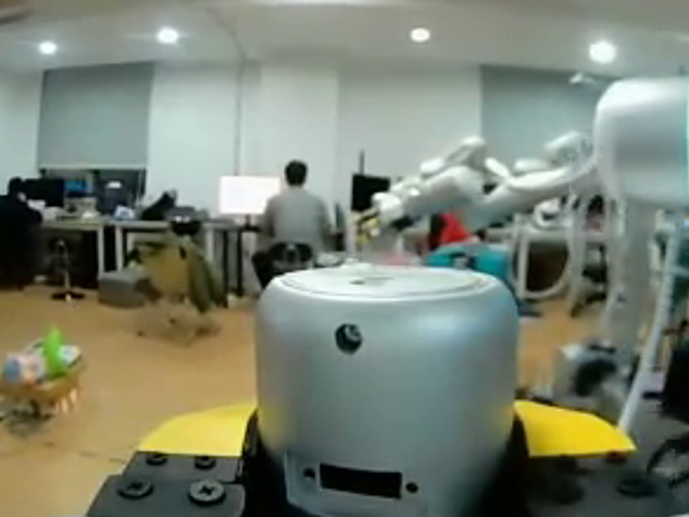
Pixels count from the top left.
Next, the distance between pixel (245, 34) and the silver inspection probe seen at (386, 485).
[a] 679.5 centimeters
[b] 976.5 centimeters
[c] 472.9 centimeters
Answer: [c] 472.9 centimeters
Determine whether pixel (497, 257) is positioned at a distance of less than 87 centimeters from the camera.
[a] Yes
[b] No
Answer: [b] No
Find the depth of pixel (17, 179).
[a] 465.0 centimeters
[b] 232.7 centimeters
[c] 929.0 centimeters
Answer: [a] 465.0 centimeters
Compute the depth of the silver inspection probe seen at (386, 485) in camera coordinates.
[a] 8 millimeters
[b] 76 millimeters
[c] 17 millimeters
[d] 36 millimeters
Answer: [b] 76 millimeters
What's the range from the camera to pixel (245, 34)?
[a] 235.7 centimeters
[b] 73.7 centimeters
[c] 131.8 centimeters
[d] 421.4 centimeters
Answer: [d] 421.4 centimeters
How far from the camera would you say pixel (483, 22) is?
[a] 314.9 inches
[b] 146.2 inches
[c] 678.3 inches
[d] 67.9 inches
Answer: [b] 146.2 inches
